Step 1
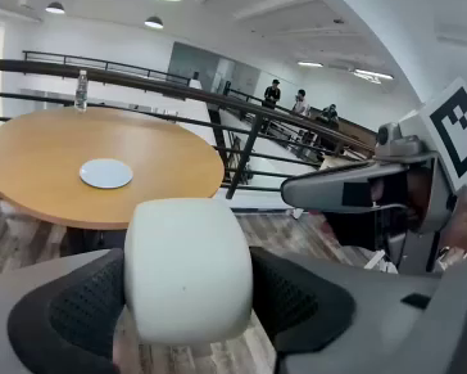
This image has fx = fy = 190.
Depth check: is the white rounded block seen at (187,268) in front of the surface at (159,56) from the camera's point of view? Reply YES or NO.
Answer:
YES
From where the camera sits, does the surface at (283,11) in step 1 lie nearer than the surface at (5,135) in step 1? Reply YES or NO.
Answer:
NO
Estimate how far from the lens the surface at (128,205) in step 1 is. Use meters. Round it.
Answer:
Close to 0.4 meters.
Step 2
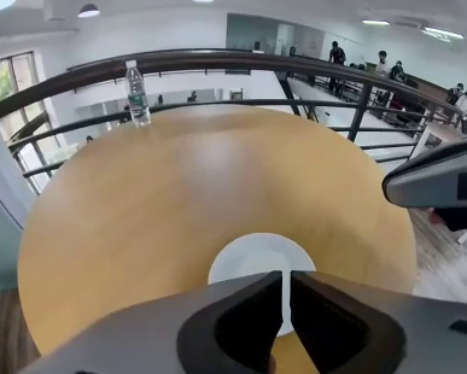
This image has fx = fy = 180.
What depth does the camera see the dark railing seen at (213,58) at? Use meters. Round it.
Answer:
Maybe 0.7 meters.
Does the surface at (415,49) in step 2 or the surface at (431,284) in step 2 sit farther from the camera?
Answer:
The surface at (415,49) in step 2 is more distant.
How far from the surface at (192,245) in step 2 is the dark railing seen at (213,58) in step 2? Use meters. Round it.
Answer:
I get 0.7 meters.
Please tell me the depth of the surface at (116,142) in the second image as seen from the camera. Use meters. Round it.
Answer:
That's 0.6 meters.
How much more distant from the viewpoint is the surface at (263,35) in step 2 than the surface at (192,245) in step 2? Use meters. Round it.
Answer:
Depth difference is 4.6 meters.
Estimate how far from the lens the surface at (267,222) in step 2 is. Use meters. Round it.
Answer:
It's 0.3 meters away.
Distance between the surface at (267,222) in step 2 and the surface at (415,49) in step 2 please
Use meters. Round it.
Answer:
~7.6 meters
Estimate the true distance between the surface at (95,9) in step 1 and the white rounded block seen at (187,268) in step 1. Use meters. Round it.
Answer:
Around 7.4 meters.
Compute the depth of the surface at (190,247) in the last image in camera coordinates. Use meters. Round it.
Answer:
It's roughly 0.3 meters from the lens.
